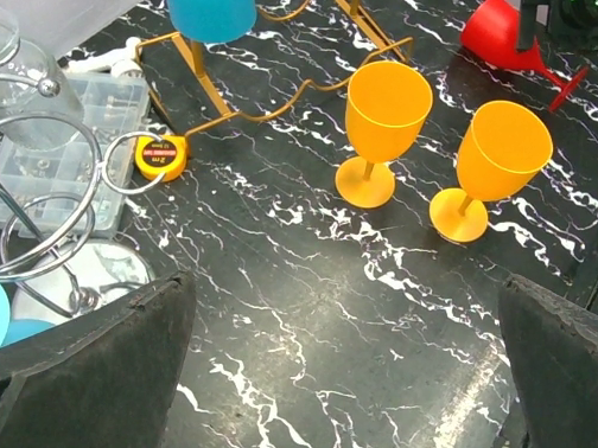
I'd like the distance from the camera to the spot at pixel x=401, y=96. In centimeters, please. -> Roughly 52.5 centimeters.
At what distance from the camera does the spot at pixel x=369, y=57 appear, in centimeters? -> 68.8 centimeters, roughly.
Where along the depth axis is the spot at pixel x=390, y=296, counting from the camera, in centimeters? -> Looks like 57.4 centimeters.
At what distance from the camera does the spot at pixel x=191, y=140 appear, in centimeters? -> 65.5 centimeters from the camera.
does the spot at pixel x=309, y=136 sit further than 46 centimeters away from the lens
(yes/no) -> Yes
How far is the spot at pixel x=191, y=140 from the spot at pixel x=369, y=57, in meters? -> My estimate is 0.261 meters.
